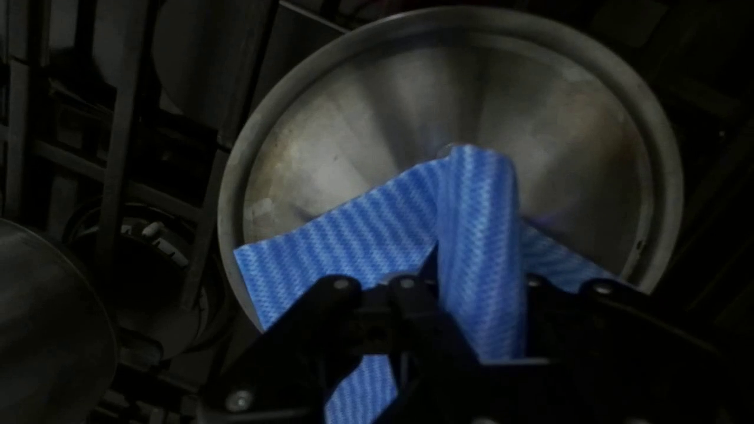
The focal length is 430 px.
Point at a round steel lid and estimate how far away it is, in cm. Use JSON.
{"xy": [354, 159], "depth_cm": 18.6}
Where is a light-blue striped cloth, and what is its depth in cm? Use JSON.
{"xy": [483, 223], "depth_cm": 12.9}
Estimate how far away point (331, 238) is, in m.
0.170
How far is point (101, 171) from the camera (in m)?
0.219
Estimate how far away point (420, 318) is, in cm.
10.2
